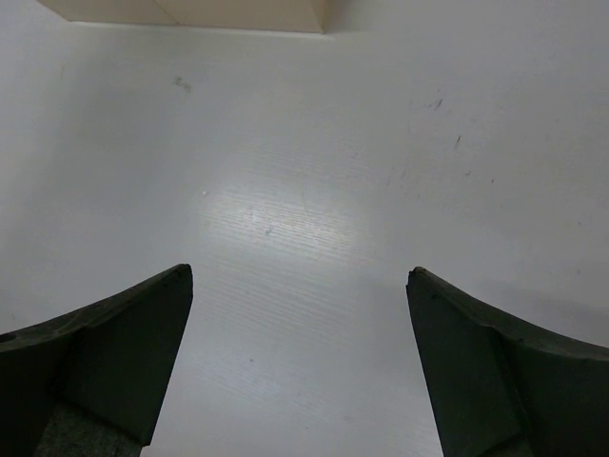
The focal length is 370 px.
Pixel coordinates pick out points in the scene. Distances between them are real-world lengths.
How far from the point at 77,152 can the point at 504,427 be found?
0.49 metres

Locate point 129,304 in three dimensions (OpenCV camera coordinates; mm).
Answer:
(-50, 21, 101)

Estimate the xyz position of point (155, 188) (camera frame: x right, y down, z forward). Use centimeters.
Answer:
(-16.6, -4.0, 39.3)

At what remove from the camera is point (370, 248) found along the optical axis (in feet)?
1.06

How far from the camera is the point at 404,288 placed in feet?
1.02

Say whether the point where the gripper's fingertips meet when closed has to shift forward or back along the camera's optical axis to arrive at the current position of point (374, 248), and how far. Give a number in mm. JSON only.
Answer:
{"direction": "forward", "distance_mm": 173}

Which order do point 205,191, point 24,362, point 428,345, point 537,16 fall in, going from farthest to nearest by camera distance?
point 205,191, point 537,16, point 428,345, point 24,362

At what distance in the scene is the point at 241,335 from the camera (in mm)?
351

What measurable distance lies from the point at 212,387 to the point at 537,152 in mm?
352

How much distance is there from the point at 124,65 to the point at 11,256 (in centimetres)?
26.5

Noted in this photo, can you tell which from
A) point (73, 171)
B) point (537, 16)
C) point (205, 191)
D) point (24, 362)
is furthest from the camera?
point (73, 171)

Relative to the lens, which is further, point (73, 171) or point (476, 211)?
point (73, 171)

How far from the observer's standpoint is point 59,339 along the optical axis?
0.08 meters

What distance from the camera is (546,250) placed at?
285 millimetres

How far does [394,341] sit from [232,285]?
6.19 inches

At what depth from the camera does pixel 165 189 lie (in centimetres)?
38.9

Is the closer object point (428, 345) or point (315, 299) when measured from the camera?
point (428, 345)

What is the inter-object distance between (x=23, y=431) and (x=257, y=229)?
0.955ft

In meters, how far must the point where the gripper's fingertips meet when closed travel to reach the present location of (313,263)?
0.19

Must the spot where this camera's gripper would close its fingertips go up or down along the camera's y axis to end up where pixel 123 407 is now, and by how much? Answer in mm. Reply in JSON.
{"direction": "down", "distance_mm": 28}

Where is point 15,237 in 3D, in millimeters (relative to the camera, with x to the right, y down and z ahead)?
(-358, 14, 445)

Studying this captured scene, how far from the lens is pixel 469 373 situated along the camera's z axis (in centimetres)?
9.0

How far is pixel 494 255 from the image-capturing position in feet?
0.97

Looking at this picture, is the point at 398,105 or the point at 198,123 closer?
the point at 398,105

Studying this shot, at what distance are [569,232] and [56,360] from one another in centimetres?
32.3

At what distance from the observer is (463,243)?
30.2 centimetres

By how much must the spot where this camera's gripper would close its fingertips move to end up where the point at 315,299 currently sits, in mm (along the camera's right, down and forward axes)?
(8, 46, 184)
